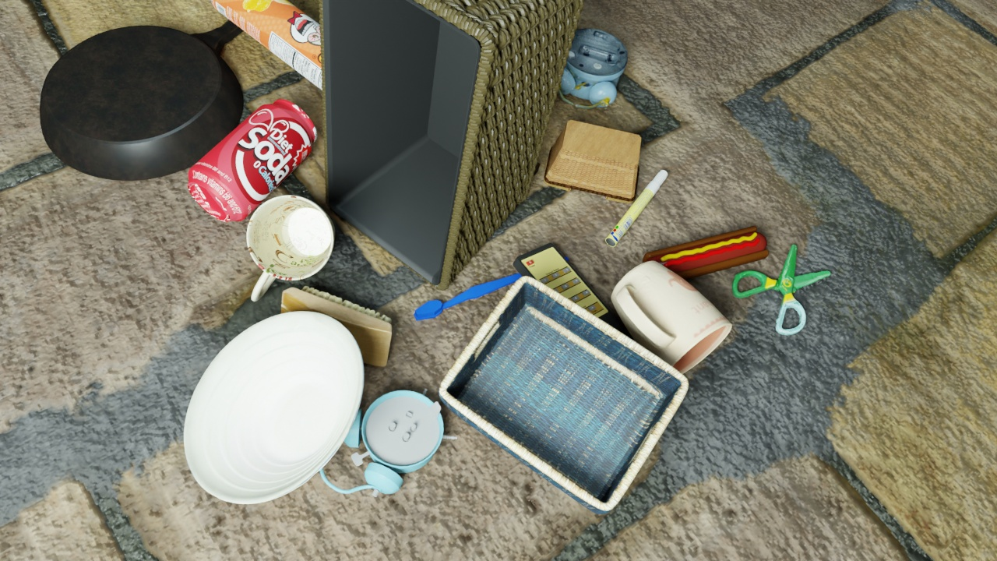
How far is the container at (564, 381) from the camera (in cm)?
66.9
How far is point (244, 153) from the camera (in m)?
0.753
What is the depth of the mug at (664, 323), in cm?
72.3
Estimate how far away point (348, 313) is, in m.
0.694
